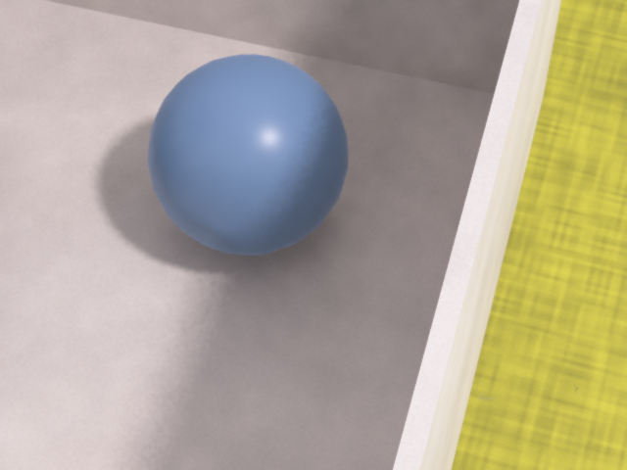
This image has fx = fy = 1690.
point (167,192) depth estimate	54.5 cm
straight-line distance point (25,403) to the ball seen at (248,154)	10.8 cm
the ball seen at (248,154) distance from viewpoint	52.9 cm
